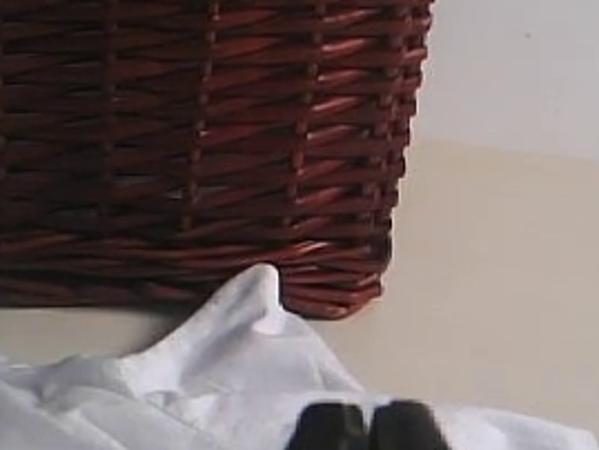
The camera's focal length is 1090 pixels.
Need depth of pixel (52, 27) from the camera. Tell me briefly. Approximately 436 millimetres.
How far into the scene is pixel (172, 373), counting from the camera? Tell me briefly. Its depth is about 473 millimetres.
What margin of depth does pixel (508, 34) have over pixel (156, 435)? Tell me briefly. Something like 241 millimetres.
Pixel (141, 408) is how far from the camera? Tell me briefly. 448 millimetres, roughly.
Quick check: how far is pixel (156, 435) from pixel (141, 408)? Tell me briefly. ~17 millimetres
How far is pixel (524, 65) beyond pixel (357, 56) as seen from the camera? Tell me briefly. Roughly 224 millimetres farther from the camera.
